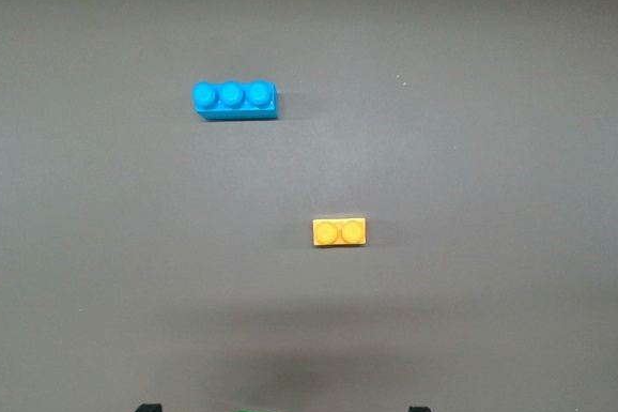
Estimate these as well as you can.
Ranked by vertical place in the image, with rank 1 nearest the top edge, which of the small two-stud yellow block located at 342,231 or the blue brick located at 230,101 has the higher-numbered rank?
=> The small two-stud yellow block.
If a vertical line is drawn on the image halfway between the blue brick located at 230,101 and the small two-stud yellow block located at 342,231, is the blue brick located at 230,101 to its left or right?
=> Left.
A bar sliding in from the left side of the image would reach which one last, the small two-stud yellow block located at 342,231 or the blue brick located at 230,101?
=> The small two-stud yellow block.
Would a line sliding down from the top of the photo reach the small two-stud yellow block located at 342,231 before the blue brick located at 230,101?
=> No.
